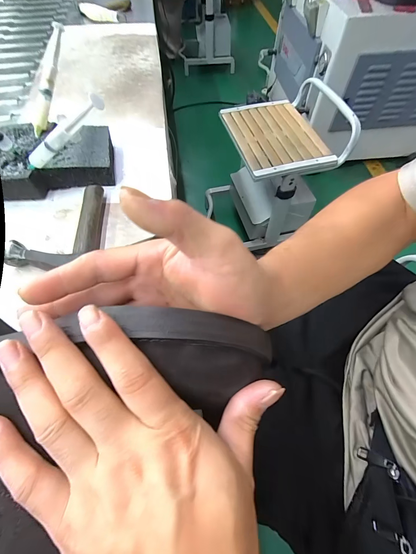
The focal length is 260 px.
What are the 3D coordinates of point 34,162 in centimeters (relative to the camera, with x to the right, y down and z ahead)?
(-21.2, -14.0, 31.7)

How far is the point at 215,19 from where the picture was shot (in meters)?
1.826

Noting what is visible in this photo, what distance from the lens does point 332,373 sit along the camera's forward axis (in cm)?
32.8

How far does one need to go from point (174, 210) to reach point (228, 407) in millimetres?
123

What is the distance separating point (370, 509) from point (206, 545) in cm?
22.3

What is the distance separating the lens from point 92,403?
134 mm

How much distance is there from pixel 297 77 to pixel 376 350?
152.9 centimetres

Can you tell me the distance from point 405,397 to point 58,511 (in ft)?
0.921

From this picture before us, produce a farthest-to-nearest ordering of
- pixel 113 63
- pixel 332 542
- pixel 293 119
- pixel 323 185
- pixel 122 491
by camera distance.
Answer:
1. pixel 323 185
2. pixel 293 119
3. pixel 113 63
4. pixel 332 542
5. pixel 122 491

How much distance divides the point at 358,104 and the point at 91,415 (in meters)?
1.526

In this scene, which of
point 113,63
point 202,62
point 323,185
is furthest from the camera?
point 202,62

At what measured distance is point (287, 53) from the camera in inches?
53.77

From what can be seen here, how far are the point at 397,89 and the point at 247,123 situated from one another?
76.1 centimetres

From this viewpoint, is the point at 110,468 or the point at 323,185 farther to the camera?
the point at 323,185

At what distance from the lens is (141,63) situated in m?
0.545

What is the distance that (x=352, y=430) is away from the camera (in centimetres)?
28.3

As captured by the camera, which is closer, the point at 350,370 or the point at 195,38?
the point at 350,370

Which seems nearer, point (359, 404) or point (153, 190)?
point (359, 404)

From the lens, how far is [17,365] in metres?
0.144

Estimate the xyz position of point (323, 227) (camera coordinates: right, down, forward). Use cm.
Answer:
(11.0, -4.7, 24.7)

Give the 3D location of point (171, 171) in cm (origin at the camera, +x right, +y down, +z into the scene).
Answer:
(-5.4, -15.6, 38.2)

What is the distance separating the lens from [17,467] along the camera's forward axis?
0.439ft

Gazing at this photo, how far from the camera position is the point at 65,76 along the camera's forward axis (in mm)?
507
